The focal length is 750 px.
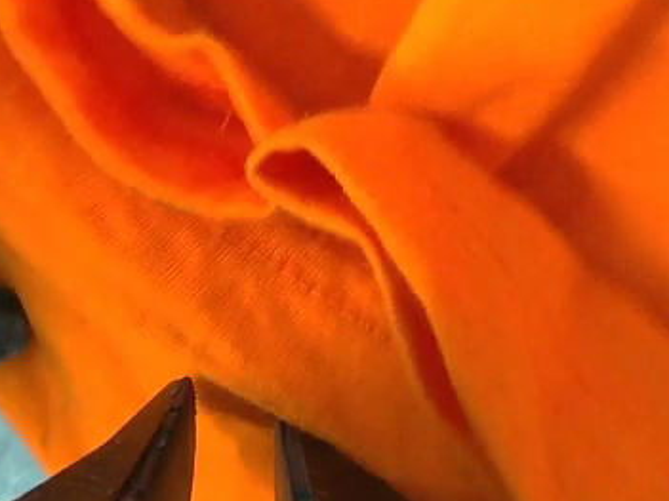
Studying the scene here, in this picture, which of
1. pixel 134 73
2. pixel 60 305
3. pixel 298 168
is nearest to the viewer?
pixel 298 168

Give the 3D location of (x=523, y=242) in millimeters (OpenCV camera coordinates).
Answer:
(23, -1, 95)

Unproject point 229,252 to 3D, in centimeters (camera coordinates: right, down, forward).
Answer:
(-1.8, 0.0, 13.0)

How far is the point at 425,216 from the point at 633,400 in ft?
0.11

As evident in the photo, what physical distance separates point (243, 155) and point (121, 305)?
0.05m

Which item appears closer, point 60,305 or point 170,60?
point 170,60

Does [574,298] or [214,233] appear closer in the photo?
[574,298]

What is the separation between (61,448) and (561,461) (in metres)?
0.15

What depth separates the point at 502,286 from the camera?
93 mm

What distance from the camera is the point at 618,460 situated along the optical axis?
93 mm

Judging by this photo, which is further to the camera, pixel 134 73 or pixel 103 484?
pixel 134 73

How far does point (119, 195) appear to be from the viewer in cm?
14.2

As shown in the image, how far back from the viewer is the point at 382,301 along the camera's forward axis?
4.46 inches

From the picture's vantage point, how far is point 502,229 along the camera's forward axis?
95 mm

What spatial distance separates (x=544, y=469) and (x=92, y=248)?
95 mm

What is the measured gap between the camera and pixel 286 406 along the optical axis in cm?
12.5

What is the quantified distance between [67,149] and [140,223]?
0.89 inches

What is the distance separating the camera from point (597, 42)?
0.09 meters

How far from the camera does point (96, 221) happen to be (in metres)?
0.14

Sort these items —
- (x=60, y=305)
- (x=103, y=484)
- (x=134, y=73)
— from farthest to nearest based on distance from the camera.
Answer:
(x=60, y=305)
(x=134, y=73)
(x=103, y=484)

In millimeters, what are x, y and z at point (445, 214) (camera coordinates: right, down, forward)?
(13, -4, 94)

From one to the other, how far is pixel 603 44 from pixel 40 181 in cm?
11.0

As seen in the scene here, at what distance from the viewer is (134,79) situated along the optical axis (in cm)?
12.9
